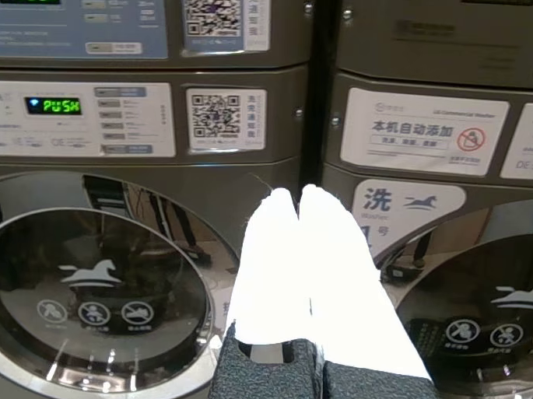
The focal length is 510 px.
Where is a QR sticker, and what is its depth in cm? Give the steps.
Position in the image: (224, 110)
Endpoints: (189, 119), (263, 119)
Size in the image = 263 − 189 = 74 px
Actual size ≈ 9.7 cm
Depth = focal length × actual size / size in the image = 510 × 9.7 / 74 = 66.9 cm
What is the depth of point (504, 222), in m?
0.723
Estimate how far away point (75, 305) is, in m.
0.881
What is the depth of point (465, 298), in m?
0.825
